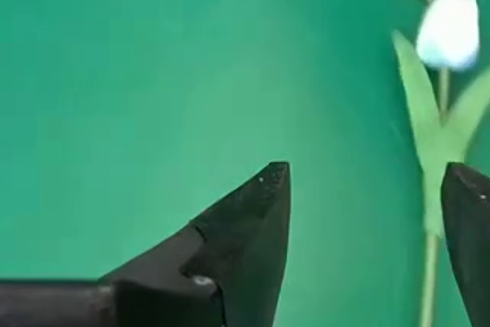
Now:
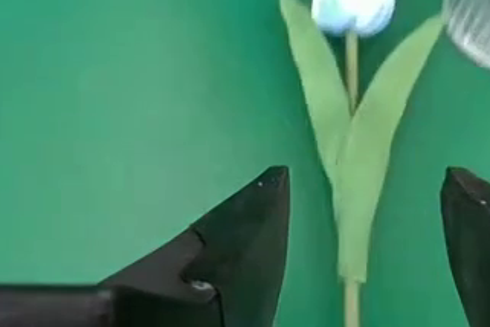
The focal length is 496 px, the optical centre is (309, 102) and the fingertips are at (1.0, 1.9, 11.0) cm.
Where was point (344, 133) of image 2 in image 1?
[434, 138]
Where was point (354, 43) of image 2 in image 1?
[447, 74]
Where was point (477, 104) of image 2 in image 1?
out of view
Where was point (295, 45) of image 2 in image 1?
[402, 71]
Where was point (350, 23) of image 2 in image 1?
[444, 59]
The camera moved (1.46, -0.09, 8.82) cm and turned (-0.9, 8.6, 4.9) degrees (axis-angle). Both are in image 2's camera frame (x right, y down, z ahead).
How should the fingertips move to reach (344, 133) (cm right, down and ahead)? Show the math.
In image 1: (434, 138)
Lens distortion: small
Without the rotation = (434, 138) rotated by (0.9, -8.6, -4.9) degrees = (359, 122)
Parallax in x = 359 − 344 = 15 px
Pixels from centre = 359 − 309 = 50 px
Depth = (focal length × move right − pixels from centre × move ahead) ÷ parallax = (496 × 1.46 − 50 × 8.82) ÷ 15 = (724.16 − 441) ÷ 15 = 283.16 ÷ 15 = 18.9 cm
Right of the camera = (x − centre x) × depth ÷ focal length = (344 − 309) × 18.9 ÷ 496 = 1.3 cm
Down from the camera = (y − centre y) × depth ÷ focal length = (133 − 102) × 18.9 ÷ 496 = 1.2 cm
From the fingertips = (right, down, depth) − fingertips = (1.3, 1.2, 18.9) − (1.0, 1.9, 11.0) = (0.3, -0.7, 7.9) cm
Is that point where the fingertips would close? no
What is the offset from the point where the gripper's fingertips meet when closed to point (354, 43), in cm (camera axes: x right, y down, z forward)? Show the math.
In image 1: (447, 74)
Lens distortion: small
Without the rotation = (447, 74) rotated by (0.9, -8.6, -4.9) degrees = (367, 59)
Parallax in y = 59 − 43 = 16 px
Pixels from centre = 59 − 102 = -43 px
Depth = (focal length × move down − pixels from centre × move ahead) ÷ parallax = (496 × (-0.09) − (-43) × 8.82) ÷ 16 = (-44.64 − (-379.26)) ÷ 16 = 334.62 ÷ 16 = 20.9 cm
Right of the camera = (x − centre x) × depth ÷ focal length = (354 − 309) × 20.9 ÷ 496 = 1.9 cm
Down from the camera = (y − centre y) × depth ÷ focal length = (43 − 102) × 20.9 ÷ 496 = -2.5 cm
From the fingertips = (right, down, depth) − fingertips = (1.9, -2.5, 20.9) − (1.0, 1.9, 11.0) = (0.9, -4.4, 9.9) cm
Is that point where the fingertips would close? no
